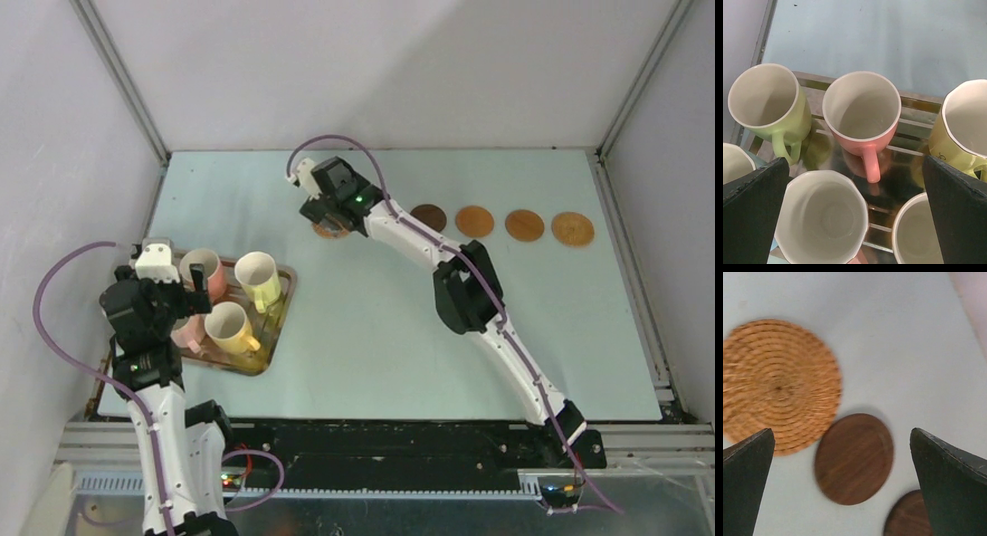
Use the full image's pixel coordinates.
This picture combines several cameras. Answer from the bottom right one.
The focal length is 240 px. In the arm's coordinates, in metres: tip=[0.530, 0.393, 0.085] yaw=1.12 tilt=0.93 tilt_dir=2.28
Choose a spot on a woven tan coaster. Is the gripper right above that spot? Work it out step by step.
Woven tan coaster: pixel (773, 386)
Where the gripper would land: (807, 421)
Gap right in the image ≈ -0.030 m
Gap up in the image ≈ 0.029 m
Image right, in the arm's axes = (cos(yaw), sin(yaw)) = (cos(1.12), sin(1.12)) = (0.436, 0.900)
Image up, in the arm's axes = (-sin(yaw), cos(yaw)) = (-0.900, 0.436)
Move = gap right · image right + gap up · image up = -0.030 · (0.436, 0.900) + 0.029 · (-0.900, 0.436) = (-0.039, -0.014) m
Target = tip + move = (0.530, 0.393) + (-0.039, -0.014) = (0.491, 0.379) m
Length of the move = √((-0.039)² + (-0.014)²) = 0.041 m
Lined up (within 0.02 m)? 0.041 ≥ 0.02, so no
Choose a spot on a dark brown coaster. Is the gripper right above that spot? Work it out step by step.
Dark brown coaster: pixel (854, 458)
Where the gripper would land: (807, 421)
Gap right in the image ≈ 0.046 m
Gap up in the image ≈ -0.039 m
Image right, in the arm's axes = (cos(yaw), sin(yaw)) = (cos(1.12), sin(1.12)) = (0.436, 0.900)
Image up, in the arm's axes = (-sin(yaw), cos(yaw)) = (-0.900, 0.436)
Move = gap right · image right + gap up · image up = 0.046 · (0.436, 0.900) + (-0.039) · (-0.900, 0.436) = (0.055, 0.024) m
Target = tip + move = (0.530, 0.393) + (0.055, 0.024) = (0.585, 0.417) m
Length of the move = √(0.055² + 0.024²) = 0.060 m
Lined up (within 0.02 m)? 0.060 ≥ 0.02, so no
